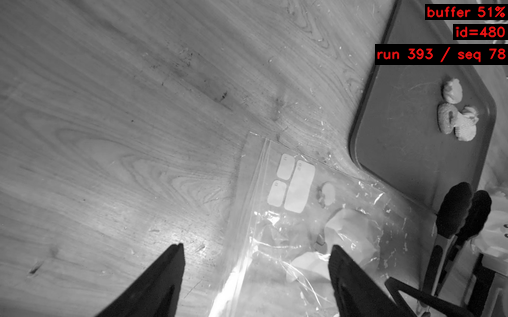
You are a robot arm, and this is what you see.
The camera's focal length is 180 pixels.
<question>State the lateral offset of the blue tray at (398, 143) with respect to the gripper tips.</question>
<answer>right by 21.9 cm</answer>
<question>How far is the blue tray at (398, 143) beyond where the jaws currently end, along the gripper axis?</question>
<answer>approximately 19.0 cm</answer>
